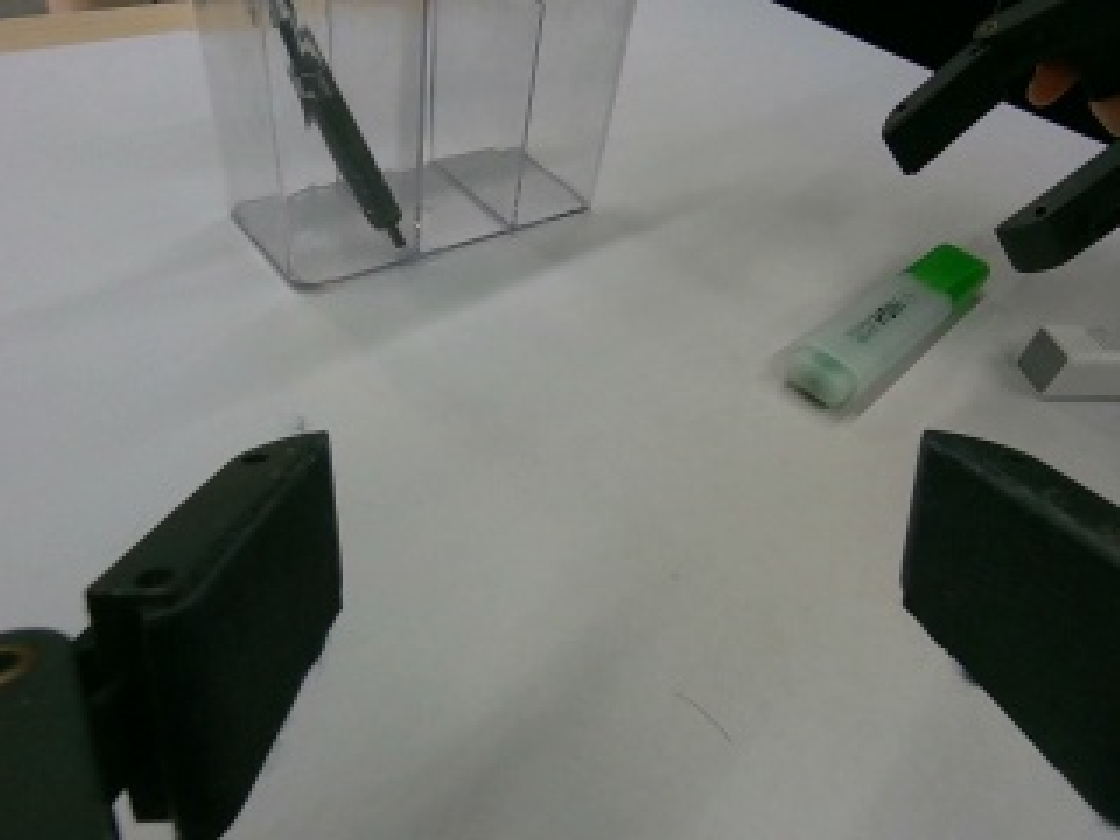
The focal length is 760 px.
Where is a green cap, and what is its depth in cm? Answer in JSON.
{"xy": [953, 271], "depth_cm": 28.5}
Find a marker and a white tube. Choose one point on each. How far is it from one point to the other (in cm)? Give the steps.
Marker: at (855, 351), depth ≈ 23.9 cm
White tube: at (1086, 362), depth ≈ 24.7 cm
Gap in the image plane ≈ 8.0 cm
Depth gap = 24.7 - 23.9 = 0.8 cm
Straight-line distance = sqrt(gap in the image plane^2 + depth gap^2) = sqrt(8.0^2 + 0.8^2) = 8.0 cm
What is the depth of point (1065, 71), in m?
0.248
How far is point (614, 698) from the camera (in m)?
0.161
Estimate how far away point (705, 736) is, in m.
0.158
